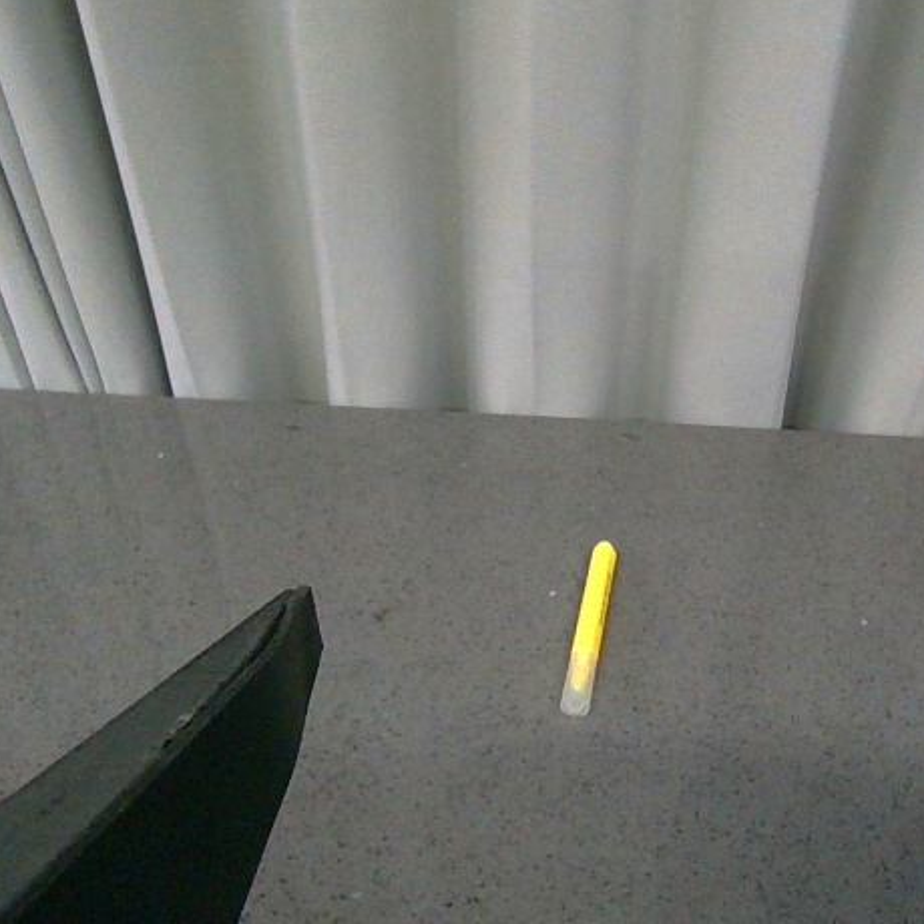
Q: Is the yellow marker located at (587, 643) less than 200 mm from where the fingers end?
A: No
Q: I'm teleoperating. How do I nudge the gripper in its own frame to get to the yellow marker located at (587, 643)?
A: 6 mm right, 247 mm down and 258 mm forward
